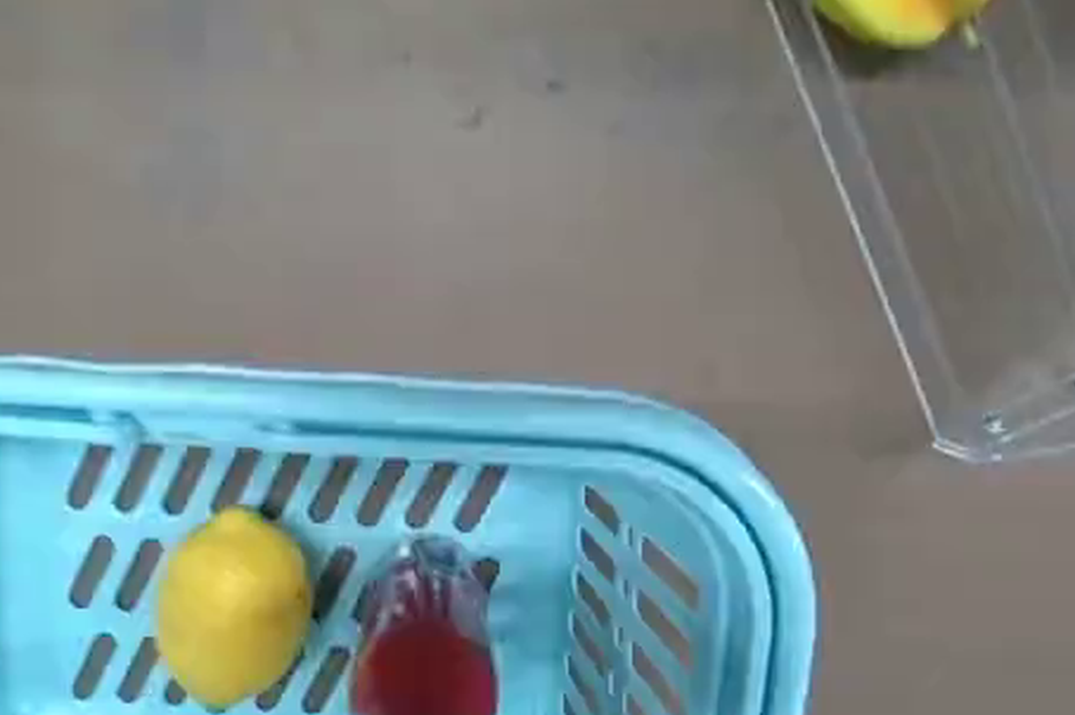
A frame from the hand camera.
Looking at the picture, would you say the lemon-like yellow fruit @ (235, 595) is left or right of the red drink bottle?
left
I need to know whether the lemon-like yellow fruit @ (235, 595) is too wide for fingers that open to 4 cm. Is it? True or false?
True
